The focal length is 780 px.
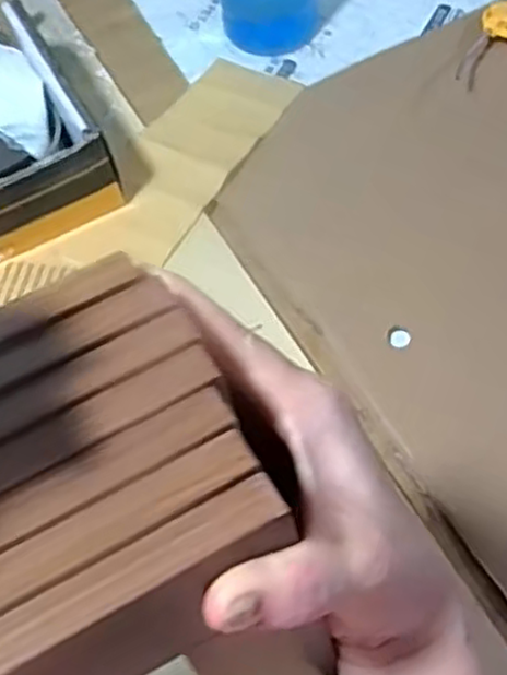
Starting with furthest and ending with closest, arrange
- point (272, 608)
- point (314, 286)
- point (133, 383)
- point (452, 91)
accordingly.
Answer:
point (452, 91) > point (314, 286) > point (133, 383) > point (272, 608)

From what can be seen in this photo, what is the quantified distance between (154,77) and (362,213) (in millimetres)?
290

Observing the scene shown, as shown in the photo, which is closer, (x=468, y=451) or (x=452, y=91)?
(x=468, y=451)

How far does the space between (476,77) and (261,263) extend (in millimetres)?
316

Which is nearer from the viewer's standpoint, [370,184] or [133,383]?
[133,383]

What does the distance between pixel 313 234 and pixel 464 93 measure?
23.3cm

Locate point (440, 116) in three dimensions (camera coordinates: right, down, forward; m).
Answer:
(0.189, -0.223, 0.780)

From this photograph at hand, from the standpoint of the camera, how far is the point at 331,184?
29.49 inches

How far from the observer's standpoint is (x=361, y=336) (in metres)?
0.656

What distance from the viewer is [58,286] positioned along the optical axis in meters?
0.257

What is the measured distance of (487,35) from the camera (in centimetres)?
81.0

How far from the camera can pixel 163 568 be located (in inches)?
8.15

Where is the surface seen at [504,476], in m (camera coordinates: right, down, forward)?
(0.184, 0.102, 0.570)

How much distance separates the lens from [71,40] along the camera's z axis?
0.859 m

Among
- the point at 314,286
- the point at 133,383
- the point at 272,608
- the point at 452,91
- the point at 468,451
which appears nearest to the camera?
the point at 272,608

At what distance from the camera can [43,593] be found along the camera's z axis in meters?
0.207

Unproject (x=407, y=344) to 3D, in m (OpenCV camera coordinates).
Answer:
(0.128, 0.006, 0.645)

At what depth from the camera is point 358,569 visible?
0.754 feet

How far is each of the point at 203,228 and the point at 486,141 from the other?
0.294m

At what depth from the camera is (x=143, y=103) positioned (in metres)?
0.830

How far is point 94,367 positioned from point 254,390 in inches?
2.11

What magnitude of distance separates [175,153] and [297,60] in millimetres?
186

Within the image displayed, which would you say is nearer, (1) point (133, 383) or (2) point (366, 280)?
(1) point (133, 383)
